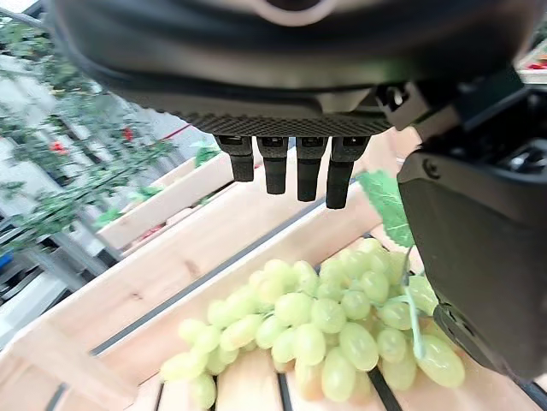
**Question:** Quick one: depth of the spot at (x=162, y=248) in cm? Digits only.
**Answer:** 25.8

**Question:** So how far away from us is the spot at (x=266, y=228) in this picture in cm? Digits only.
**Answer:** 27.1

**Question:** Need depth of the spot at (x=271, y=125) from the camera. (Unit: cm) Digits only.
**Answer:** 7.3

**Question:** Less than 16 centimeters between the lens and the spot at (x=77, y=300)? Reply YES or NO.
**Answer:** NO

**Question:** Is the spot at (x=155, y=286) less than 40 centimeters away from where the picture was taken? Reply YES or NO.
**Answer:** YES

